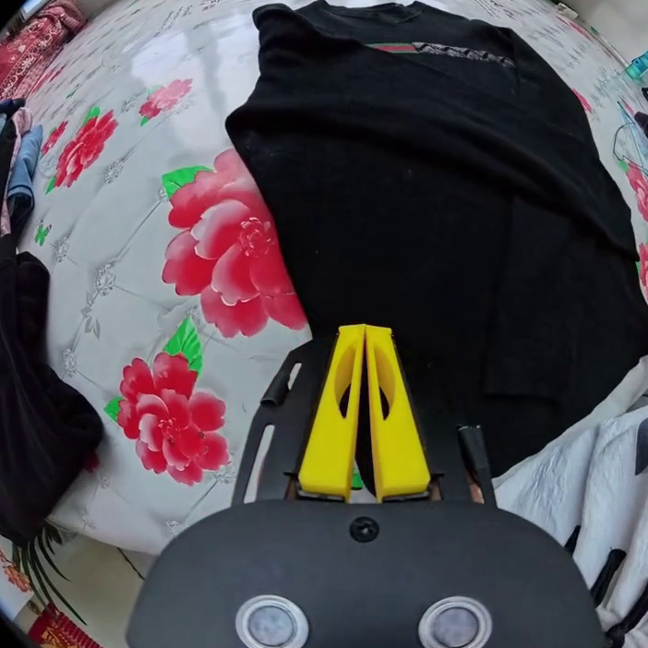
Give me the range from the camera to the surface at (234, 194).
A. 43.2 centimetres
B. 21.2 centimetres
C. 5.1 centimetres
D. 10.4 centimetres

B

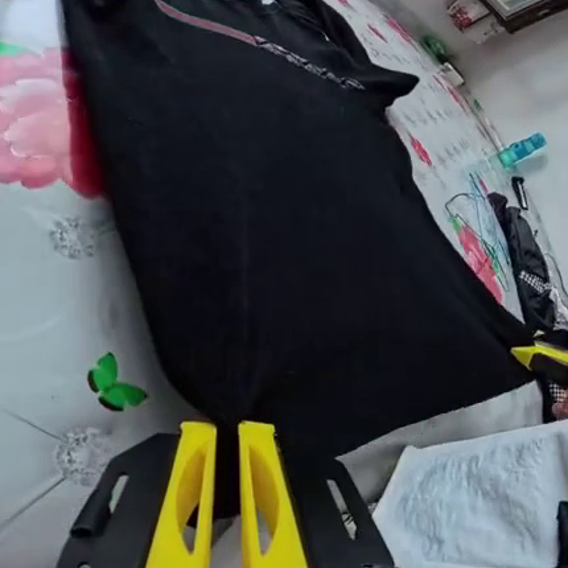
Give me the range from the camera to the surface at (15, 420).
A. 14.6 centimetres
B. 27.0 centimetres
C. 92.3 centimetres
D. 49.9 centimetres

A

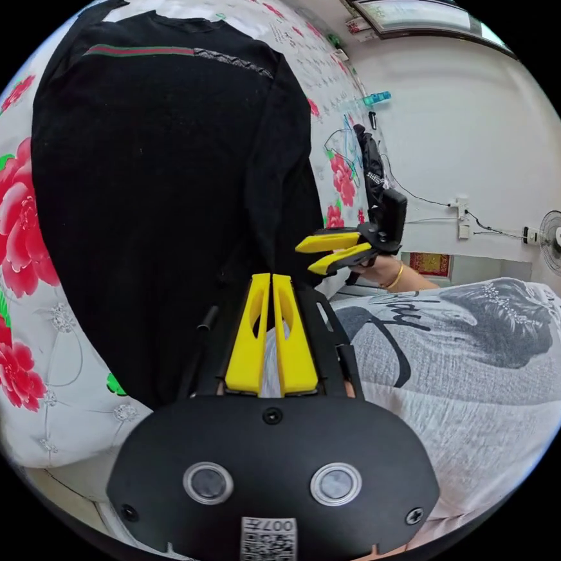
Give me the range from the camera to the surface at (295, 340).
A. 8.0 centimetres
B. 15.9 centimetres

A

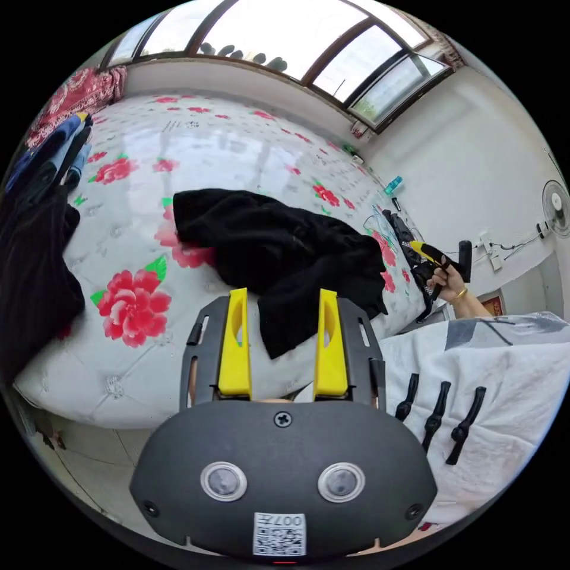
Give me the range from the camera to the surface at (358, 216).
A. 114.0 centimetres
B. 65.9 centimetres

B

